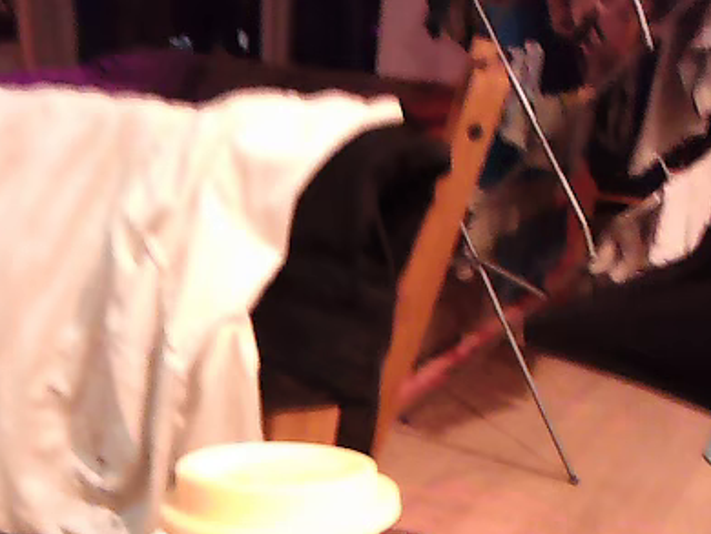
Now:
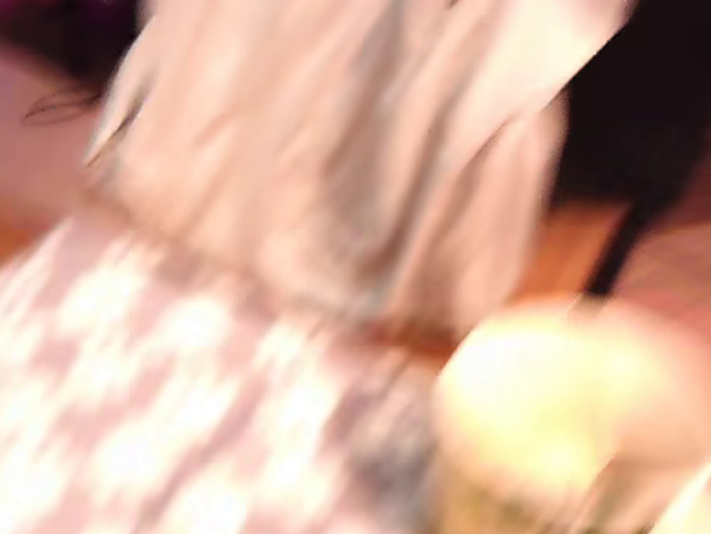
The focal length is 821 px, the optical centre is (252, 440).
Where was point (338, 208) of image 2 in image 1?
[89, 439]
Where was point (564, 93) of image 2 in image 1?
[252, 311]
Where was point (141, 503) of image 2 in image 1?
out of view
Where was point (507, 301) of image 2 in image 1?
hidden
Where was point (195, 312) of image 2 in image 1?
out of view
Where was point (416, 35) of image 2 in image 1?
[118, 277]
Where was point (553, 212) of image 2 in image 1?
[275, 415]
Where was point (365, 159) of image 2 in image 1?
[102, 390]
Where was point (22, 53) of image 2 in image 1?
out of view
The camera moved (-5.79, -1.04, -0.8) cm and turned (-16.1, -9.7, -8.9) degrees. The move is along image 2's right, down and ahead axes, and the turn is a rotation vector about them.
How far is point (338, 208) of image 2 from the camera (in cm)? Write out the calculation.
Same point in image 1: (89, 439)
Lens distortion: small
Corrected for the turn = (89, 439) rotated by (16.1, 9.7, 8.9) degrees = (247, 189)
Shift in x = 247 − 338 = -91 px
Pixels from centre = 247 − 252 = -5 px
Depth = (focal length × move right − pixels from centre × move ahead) ÷ shift = (821 × (-5.79) − (-5) × (-0.8)) ÷ (-91) = (-4753.59 − 4) ÷ (-91) = -4757.59 ÷ (-91) = 52.3 cm
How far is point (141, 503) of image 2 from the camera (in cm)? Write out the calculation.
Same point in image 1: out of view, so can't triangulate
Depth by eye ≈ 31.3 cm
